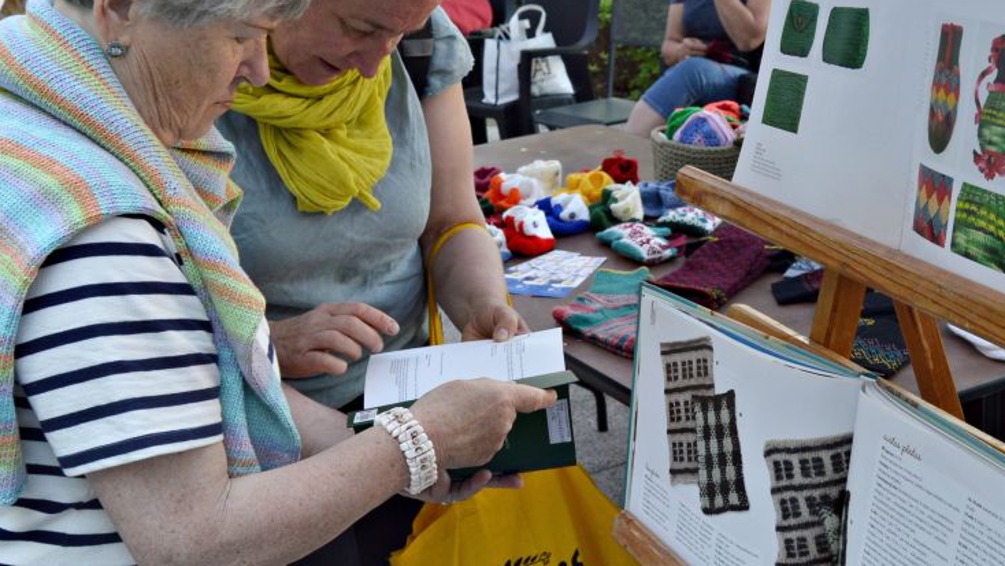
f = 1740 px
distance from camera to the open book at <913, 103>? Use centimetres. about 166.6 cm
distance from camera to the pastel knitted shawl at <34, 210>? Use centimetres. about 145.6 cm
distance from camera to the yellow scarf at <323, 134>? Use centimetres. about 197.8 cm
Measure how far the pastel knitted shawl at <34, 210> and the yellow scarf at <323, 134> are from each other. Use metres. about 0.552 m
